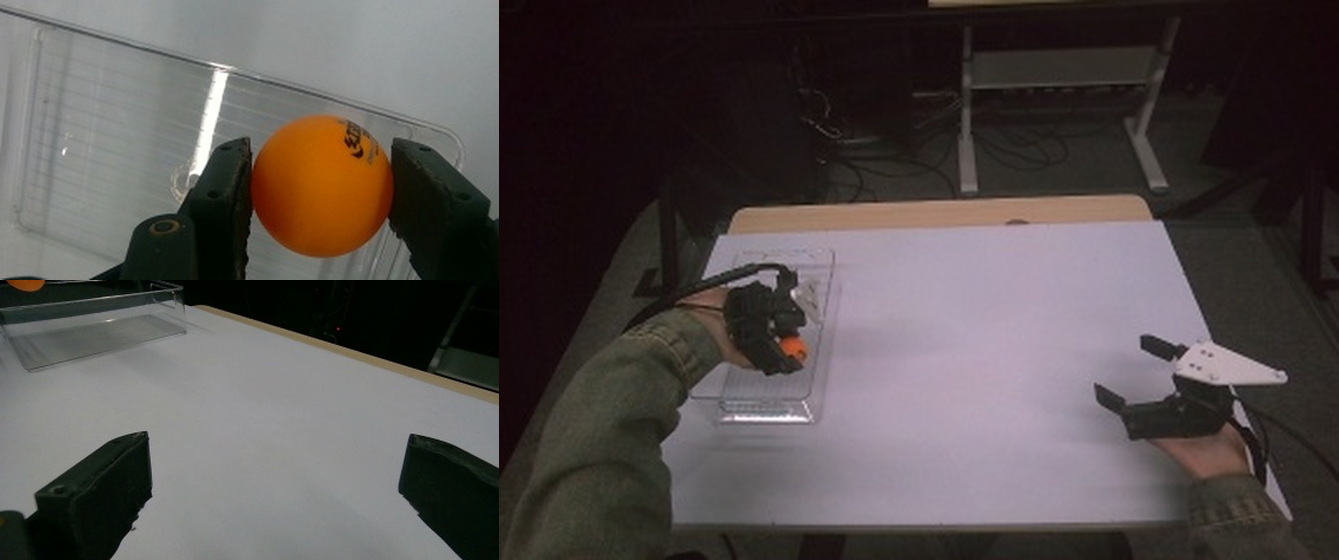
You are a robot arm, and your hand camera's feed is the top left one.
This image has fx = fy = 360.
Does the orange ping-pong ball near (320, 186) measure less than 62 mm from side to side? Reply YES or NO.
YES.
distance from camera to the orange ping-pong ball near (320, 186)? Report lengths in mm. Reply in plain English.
The z-distance from the camera to the orange ping-pong ball near (320, 186) is 80 mm.
